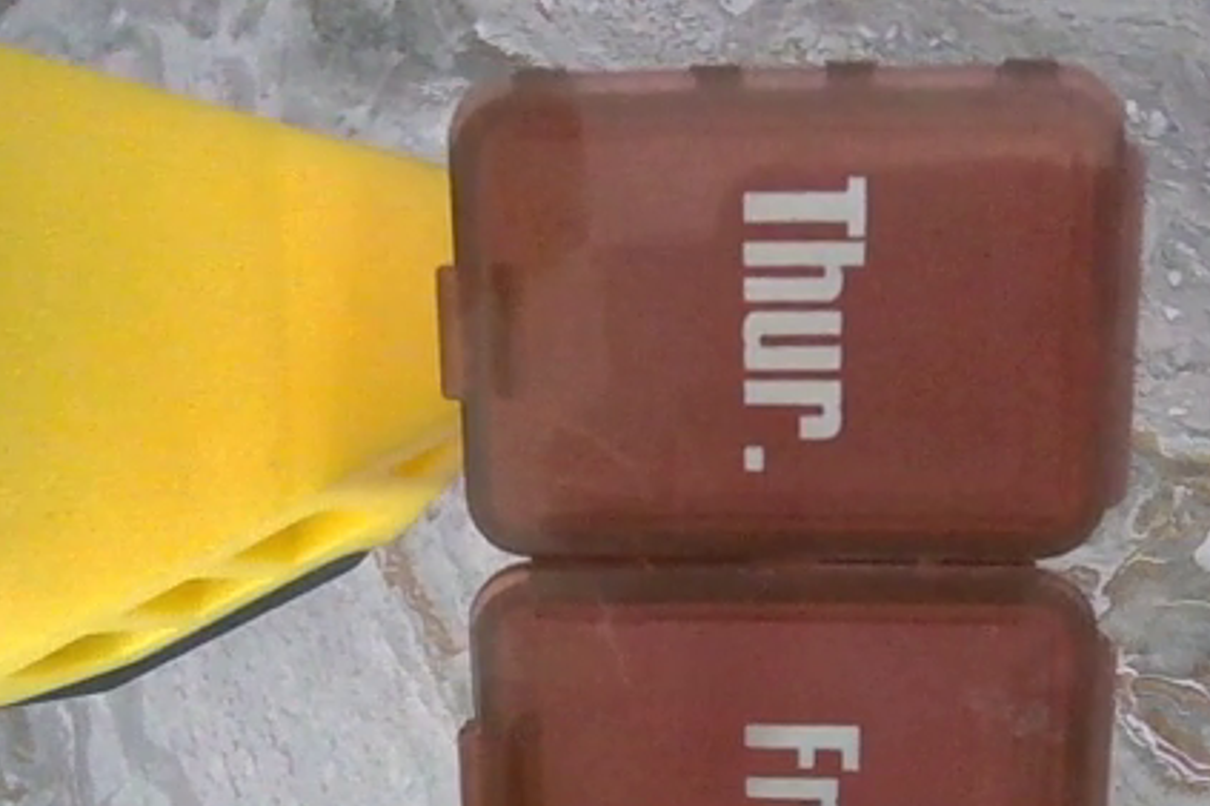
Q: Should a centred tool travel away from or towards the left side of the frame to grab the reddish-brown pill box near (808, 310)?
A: Away from
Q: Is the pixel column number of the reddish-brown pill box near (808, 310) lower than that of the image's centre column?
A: No
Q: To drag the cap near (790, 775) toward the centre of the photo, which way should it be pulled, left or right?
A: Left
